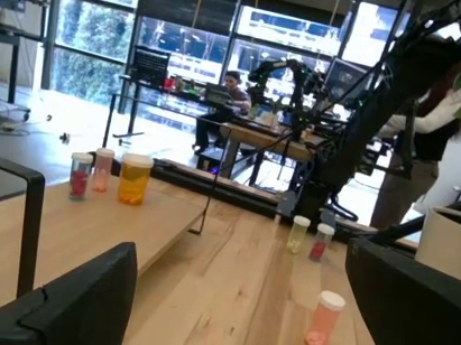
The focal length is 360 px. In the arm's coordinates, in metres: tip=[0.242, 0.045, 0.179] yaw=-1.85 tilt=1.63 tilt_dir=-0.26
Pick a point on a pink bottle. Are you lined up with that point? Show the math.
Pink bottle: at (332, 302)
Spot straight below the gripper: below the picture
Error right in the picture ≈ 0.161 m
Error up in the picture ≈ 0.236 m
Picture right, in the arm's axes = (cos(yaw), sin(yaw)) = (cos(-1.85), sin(-1.85)) = (-0.276, -0.961)
Picture up, in the arm's axes = (-sin(yaw), cos(yaw)) = (0.961, -0.276)
Move = error right × picture right + error up × picture up = 0.161 × (-0.276, -0.961) + 0.236 × (0.961, -0.276) = (0.182, -0.220) m
Goal = tip + move = (0.242, 0.045) + (0.182, -0.220) = (0.424, -0.175) m
Length of the move = √(0.182² + (-0.220)²) = 0.286 m
Lined up (within 0.02 m)? 0.286 ≥ 0.02, so no
